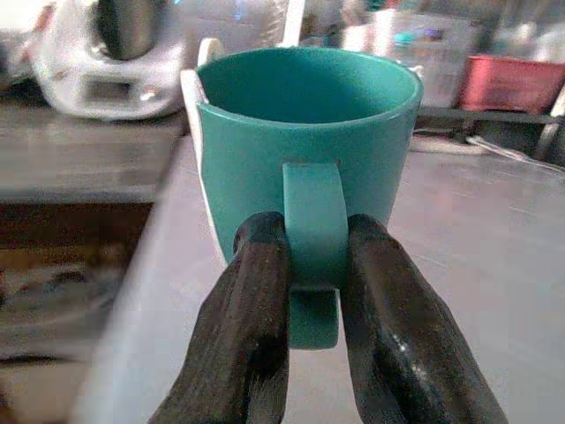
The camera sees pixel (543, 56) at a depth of 89 cm.
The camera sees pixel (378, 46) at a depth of 77 cm.
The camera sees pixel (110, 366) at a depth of 21 cm.
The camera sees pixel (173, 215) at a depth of 40 cm.
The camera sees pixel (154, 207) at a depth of 47 cm.
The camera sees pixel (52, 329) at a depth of 86 cm.
